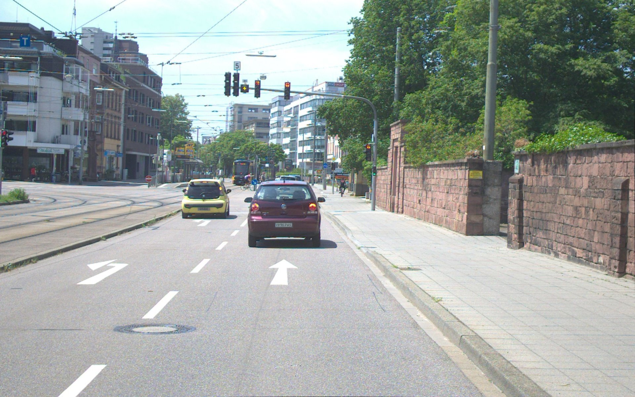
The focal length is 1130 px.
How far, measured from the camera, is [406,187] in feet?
154

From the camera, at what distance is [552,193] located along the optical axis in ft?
71.6

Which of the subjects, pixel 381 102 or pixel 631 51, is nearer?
pixel 631 51

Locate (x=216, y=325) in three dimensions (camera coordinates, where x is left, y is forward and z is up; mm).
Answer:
(991, 11391, -1305)

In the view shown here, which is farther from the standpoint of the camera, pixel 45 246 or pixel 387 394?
pixel 45 246

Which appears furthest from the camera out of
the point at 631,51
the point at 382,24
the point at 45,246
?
the point at 382,24

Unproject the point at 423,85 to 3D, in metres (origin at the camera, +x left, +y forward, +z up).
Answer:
(-6.24, 65.28, 6.25)

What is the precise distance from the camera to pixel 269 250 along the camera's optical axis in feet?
76.6

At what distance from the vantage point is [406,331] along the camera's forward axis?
11.0 metres

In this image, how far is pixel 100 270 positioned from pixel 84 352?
8290mm

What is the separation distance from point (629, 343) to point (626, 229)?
699 centimetres

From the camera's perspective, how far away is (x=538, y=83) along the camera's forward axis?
51.1 meters

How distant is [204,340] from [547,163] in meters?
13.4

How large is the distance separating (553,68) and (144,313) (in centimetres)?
4277

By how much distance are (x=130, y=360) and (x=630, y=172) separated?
32.2 feet

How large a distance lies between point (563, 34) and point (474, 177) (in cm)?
2364

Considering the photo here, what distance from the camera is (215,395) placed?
7676mm

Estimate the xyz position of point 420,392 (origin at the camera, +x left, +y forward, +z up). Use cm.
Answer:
(-74, 796, -138)

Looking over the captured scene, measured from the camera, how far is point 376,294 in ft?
47.6

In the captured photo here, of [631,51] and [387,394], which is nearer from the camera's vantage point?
[387,394]

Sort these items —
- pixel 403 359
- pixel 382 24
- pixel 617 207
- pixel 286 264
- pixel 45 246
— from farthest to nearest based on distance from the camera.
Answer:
pixel 382 24, pixel 45 246, pixel 286 264, pixel 617 207, pixel 403 359

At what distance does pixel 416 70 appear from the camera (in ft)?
208

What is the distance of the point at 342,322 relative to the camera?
1162cm
